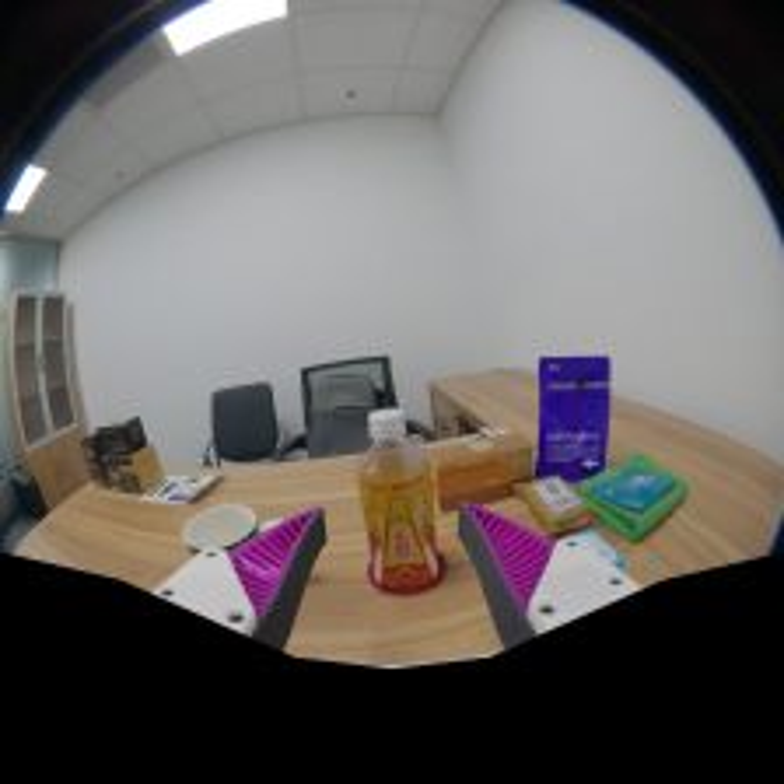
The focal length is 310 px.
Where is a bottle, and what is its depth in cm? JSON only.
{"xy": [397, 488], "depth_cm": 23.2}
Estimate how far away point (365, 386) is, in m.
1.269
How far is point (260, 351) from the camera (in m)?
1.587
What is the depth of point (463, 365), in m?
1.765
